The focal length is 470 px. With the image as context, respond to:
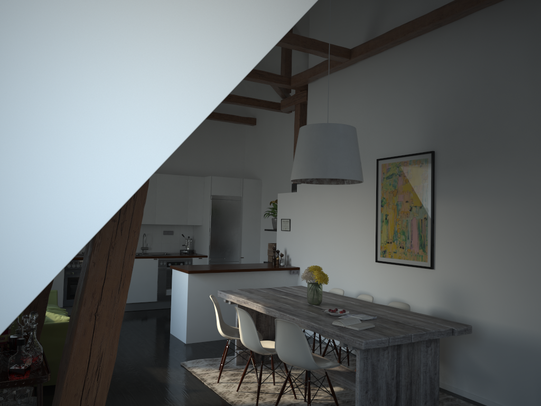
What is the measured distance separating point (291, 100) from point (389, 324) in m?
4.35

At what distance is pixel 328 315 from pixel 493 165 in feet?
6.48

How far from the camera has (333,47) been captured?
17.7 ft

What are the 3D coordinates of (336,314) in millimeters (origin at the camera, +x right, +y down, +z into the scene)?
(554, 933, 3911)

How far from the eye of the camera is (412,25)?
4.71 meters

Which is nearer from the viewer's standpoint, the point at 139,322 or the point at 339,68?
the point at 339,68

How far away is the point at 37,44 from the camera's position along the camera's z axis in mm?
1048

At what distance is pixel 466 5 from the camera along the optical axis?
164 inches

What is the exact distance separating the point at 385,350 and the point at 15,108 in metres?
3.12

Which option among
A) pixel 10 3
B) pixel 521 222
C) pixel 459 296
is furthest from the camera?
pixel 459 296

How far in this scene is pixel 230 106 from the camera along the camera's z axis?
962 cm

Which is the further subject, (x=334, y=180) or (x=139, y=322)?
(x=139, y=322)

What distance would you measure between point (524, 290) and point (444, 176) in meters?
1.29

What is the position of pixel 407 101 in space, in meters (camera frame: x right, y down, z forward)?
(1.48, -1.09, 5.07)

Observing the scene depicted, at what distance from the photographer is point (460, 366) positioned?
4.35m

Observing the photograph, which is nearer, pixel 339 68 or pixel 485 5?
pixel 485 5

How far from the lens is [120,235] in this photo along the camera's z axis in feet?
5.46

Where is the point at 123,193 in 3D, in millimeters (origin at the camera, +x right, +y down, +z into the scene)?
(-355, -24, 1135)

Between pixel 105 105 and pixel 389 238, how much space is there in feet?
14.6

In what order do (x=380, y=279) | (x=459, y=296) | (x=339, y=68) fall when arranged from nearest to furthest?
(x=459, y=296) → (x=380, y=279) → (x=339, y=68)

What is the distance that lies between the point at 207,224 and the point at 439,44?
17.0 ft

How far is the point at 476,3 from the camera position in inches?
161

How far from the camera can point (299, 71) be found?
8108 millimetres
